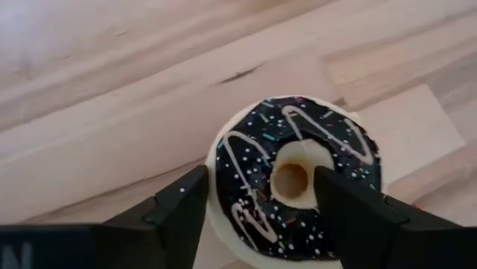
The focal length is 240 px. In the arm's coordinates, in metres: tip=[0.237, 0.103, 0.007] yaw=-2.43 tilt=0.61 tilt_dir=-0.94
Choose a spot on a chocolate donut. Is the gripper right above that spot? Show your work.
Chocolate donut: at (256, 195)
Going straight down, the gripper lands at: (262, 179)
Gap right in the picture ≈ -0.004 m
Gap up in the picture ≈ -0.007 m
Picture right, in the arm's axes = (cos(yaw), sin(yaw)) = (cos(-2.43), sin(-2.43)) = (-0.757, -0.653)
Picture up, in the arm's axes = (-sin(yaw), cos(yaw)) = (0.653, -0.757)
Move = gap right · picture right + gap up · picture up = -0.004 · (-0.757, -0.653) + (-0.007) · (0.653, -0.757) = (-0.002, 0.008) m
New position = tip + move = (0.237, 0.103) + (-0.002, 0.008) = (0.235, 0.111) m
Length of the move = √((-0.002)² + 0.008²) = 0.008 m
Lined up (within 0.02 m)? 0.008 < 0.02, so yes
